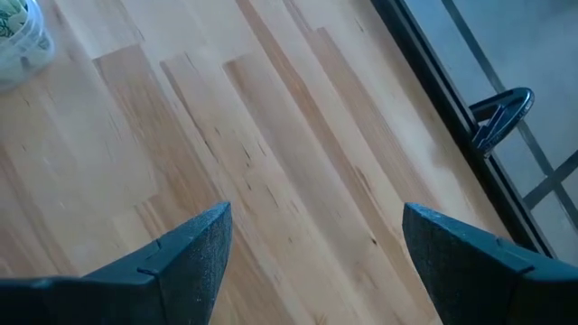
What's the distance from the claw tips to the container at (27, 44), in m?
0.220 m
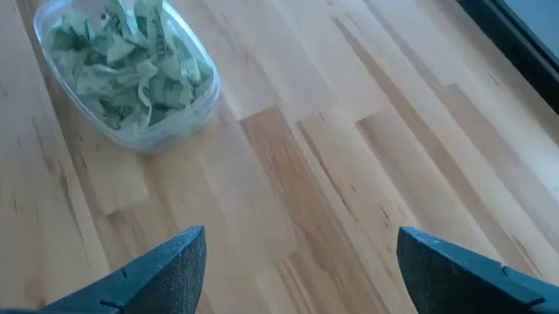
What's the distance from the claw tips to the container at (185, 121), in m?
0.159 m
